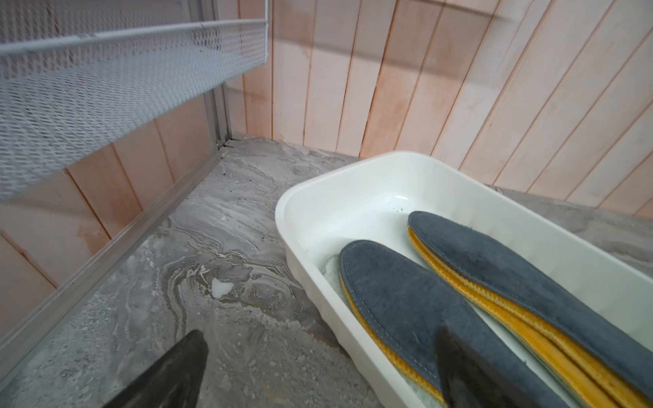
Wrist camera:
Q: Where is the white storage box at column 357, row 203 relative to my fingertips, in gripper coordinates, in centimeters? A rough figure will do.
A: right 5 centimeters, down 3 centimeters and forward 19 centimeters
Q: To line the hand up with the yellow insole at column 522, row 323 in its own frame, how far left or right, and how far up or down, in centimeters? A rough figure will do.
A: right 18 centimeters and down 9 centimeters
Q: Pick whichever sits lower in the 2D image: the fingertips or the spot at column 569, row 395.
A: the spot at column 569, row 395
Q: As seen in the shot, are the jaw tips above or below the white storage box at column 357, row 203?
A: below
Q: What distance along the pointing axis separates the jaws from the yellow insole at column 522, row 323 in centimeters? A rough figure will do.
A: roughly 7 centimeters
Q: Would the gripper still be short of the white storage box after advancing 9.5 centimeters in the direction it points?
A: yes
